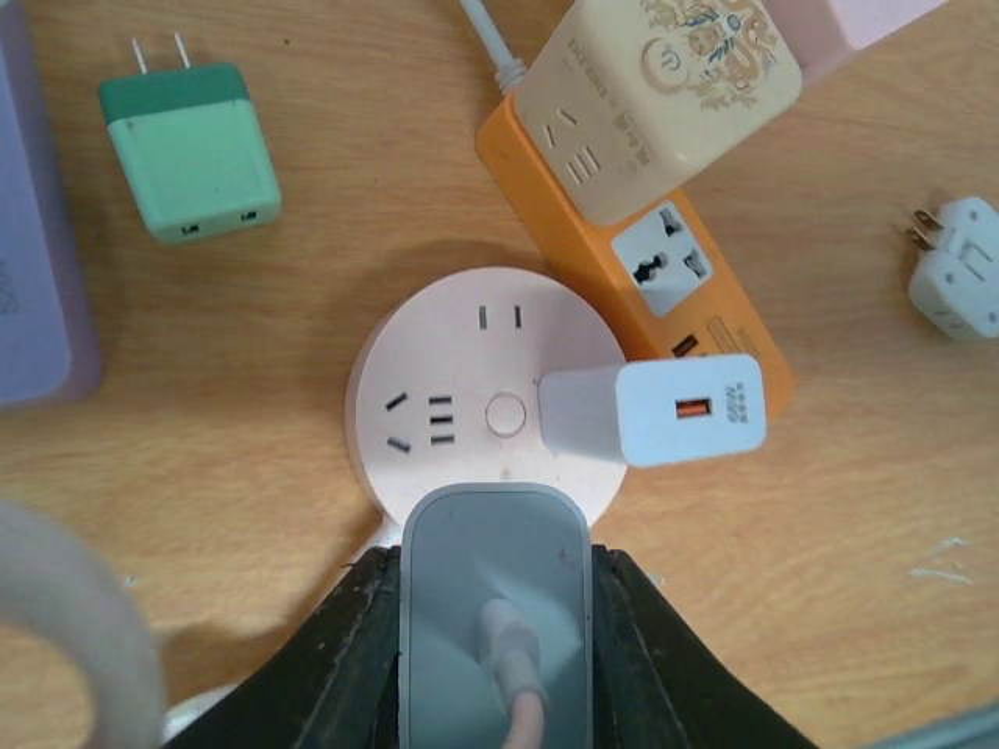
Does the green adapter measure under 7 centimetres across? Yes.
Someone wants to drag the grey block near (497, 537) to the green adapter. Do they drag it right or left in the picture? left
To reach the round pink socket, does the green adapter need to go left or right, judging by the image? right
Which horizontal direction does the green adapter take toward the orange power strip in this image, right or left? right
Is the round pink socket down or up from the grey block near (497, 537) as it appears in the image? up
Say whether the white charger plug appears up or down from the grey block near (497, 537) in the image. up
